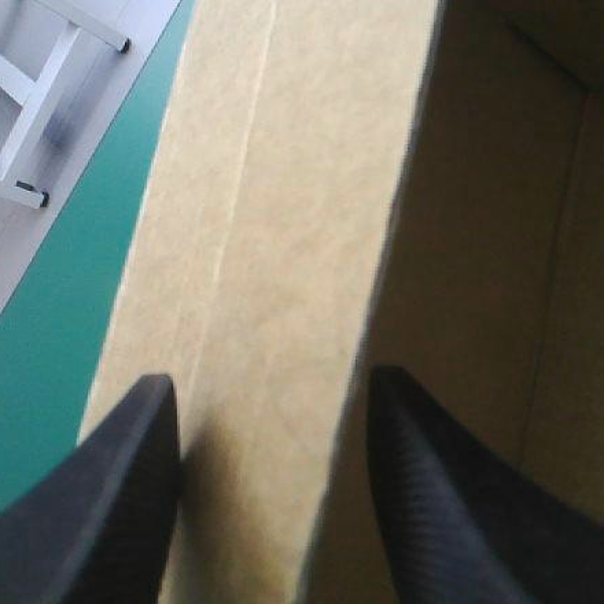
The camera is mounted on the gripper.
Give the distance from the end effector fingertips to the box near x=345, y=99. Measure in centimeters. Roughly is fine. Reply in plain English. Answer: I'd put it at 6 cm.
